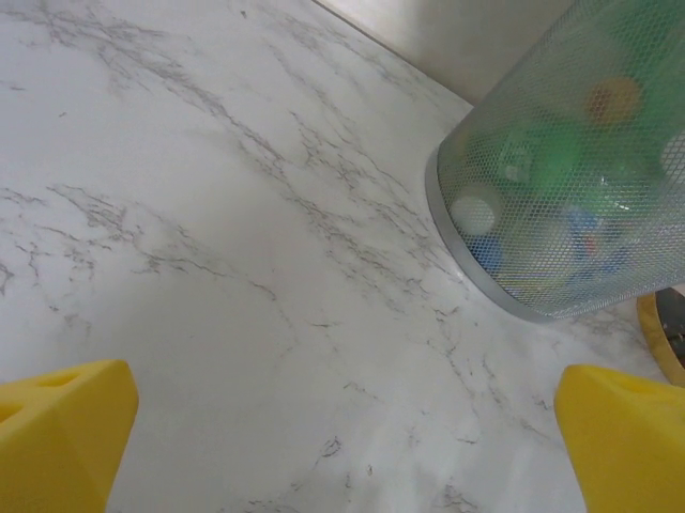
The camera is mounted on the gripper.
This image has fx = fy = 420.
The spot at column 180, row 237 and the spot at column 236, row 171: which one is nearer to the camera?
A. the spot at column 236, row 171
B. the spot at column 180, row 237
B. the spot at column 180, row 237
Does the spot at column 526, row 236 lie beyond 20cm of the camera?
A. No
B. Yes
B. Yes
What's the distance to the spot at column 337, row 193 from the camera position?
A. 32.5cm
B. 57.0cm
A. 32.5cm
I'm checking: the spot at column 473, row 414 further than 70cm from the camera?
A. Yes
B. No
B. No
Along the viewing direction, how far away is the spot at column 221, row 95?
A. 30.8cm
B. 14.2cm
A. 30.8cm
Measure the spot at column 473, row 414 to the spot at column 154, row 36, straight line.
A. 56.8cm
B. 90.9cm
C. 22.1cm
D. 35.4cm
D. 35.4cm
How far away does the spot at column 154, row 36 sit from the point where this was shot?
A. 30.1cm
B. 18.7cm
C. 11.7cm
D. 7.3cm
A. 30.1cm
